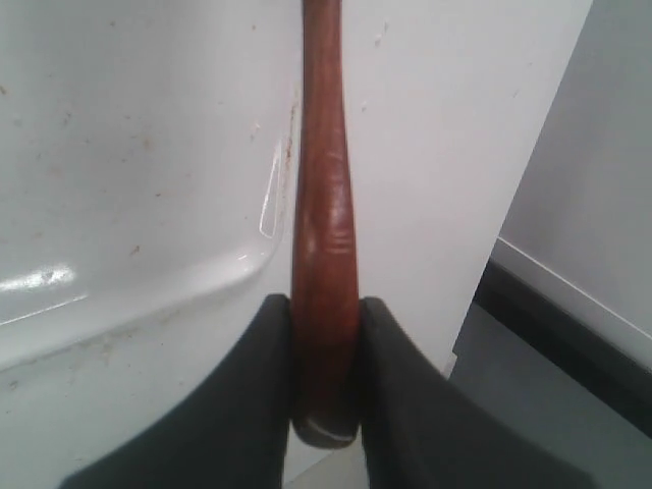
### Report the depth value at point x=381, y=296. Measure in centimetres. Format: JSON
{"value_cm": 45.3}

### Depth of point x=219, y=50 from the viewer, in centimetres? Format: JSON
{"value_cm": 24.0}

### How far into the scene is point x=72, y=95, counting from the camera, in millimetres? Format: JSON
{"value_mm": 207}

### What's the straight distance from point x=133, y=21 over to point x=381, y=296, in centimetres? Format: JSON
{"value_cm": 31.4}

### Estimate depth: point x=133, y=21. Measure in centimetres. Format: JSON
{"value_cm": 20.9}

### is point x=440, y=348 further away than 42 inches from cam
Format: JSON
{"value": false}

